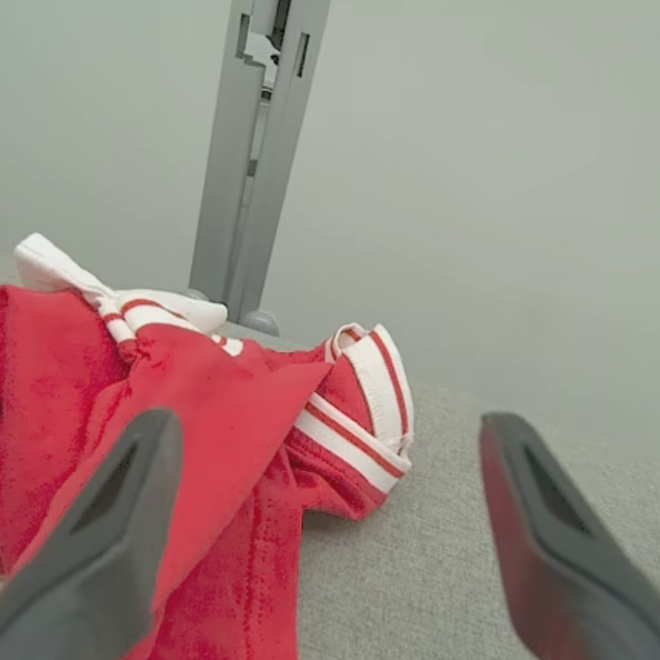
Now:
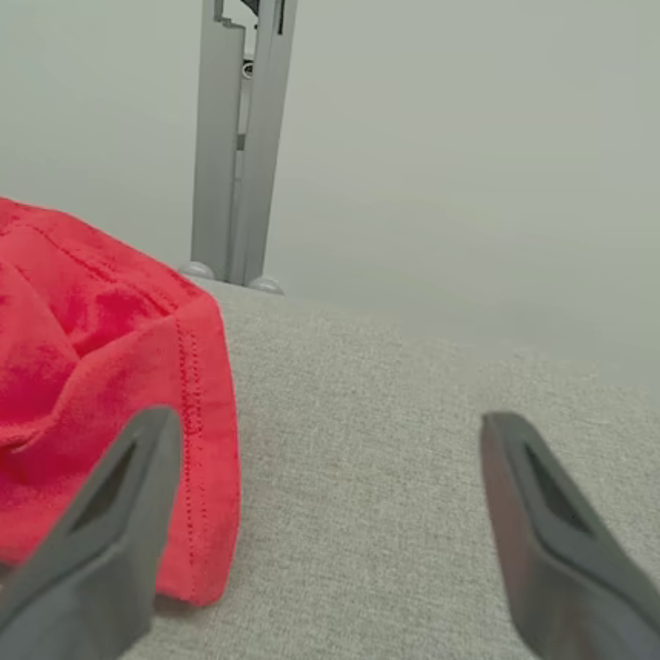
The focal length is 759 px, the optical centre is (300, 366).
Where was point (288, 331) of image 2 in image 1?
hidden
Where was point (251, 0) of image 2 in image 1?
[275, 36]
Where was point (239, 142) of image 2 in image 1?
[250, 168]
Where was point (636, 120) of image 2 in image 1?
[639, 195]
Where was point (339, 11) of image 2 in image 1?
[358, 60]
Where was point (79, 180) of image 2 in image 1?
[84, 198]
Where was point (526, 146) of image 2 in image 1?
[530, 209]
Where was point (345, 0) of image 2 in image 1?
[366, 50]
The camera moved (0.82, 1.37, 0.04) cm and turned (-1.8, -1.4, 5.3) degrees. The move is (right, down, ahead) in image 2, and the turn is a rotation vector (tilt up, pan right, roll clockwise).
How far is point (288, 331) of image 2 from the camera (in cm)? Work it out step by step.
Match in image 1: hidden, so can't triangulate
Estimated depth ~ 40.1 cm
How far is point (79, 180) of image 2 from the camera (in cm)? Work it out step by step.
Match in image 1: (84, 198)
Lens distortion: small
Corrected for the turn = (84, 198) rotated by (1.8, 1.4, -5.3) degrees = (87, 194)
Disparity in y = 194 - 180 = 14 px
Pixels from centre = 194 - 366 = -172 px
Depth = (focal length * move down - pixels from centre * move ahead) / disparity = (759 * 1.37 - (-172) * 0.04) / 14 = (1039.83 - (-6.88)) / 14 = 1046.71 / 14 = 74.8 cm
